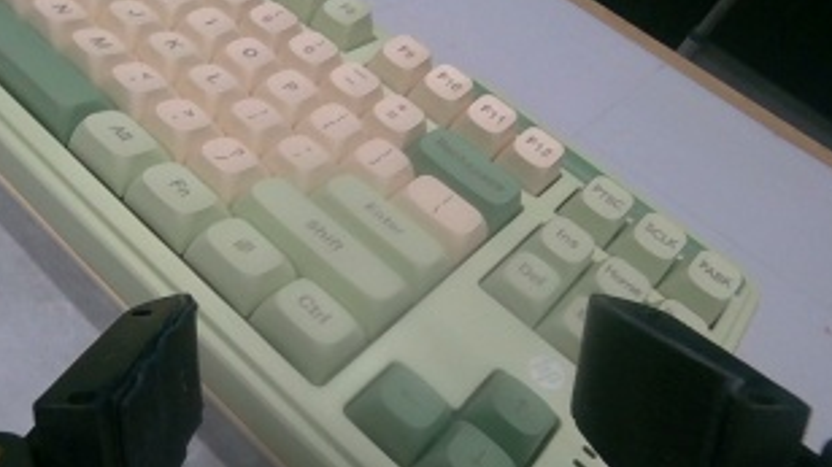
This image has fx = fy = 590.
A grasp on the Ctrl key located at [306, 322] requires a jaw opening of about 22 mm.
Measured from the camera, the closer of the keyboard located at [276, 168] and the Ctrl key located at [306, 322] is the Ctrl key.
